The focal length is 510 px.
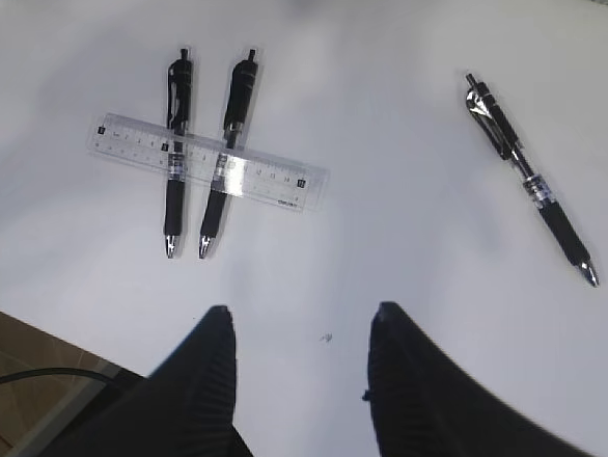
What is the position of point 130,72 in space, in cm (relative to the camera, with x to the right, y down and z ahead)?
(-12.7, -11.5, 37.1)

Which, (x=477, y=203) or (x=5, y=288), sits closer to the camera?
(x=477, y=203)

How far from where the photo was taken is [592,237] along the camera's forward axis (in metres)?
0.305

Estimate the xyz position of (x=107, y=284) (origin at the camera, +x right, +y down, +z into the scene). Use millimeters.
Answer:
(-141, 40, 367)

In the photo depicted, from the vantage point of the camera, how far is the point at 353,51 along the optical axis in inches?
13.37

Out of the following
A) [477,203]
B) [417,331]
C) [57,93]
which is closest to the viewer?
[417,331]

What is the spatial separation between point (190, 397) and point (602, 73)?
0.325 meters

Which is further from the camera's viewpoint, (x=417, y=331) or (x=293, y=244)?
(x=293, y=244)

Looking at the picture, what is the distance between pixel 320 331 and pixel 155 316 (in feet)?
0.384

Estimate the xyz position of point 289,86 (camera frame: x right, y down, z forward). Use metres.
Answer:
(-0.010, -0.097, 0.347)

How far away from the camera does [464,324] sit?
31.7 cm

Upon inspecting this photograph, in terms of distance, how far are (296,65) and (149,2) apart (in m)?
0.123

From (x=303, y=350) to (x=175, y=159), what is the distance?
0.157 m

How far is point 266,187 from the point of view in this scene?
0.344 metres

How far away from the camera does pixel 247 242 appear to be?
0.348 meters

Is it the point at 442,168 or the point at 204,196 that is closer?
the point at 442,168

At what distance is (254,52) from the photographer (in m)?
0.351

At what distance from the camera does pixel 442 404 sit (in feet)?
0.255

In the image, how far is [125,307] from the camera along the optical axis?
0.364 meters

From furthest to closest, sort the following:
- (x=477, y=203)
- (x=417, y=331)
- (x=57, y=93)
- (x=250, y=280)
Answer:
(x=57, y=93) → (x=250, y=280) → (x=477, y=203) → (x=417, y=331)

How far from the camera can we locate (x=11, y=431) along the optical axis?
1419 mm

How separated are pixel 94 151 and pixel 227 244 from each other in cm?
12.4

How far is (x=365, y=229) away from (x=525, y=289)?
10.2 cm
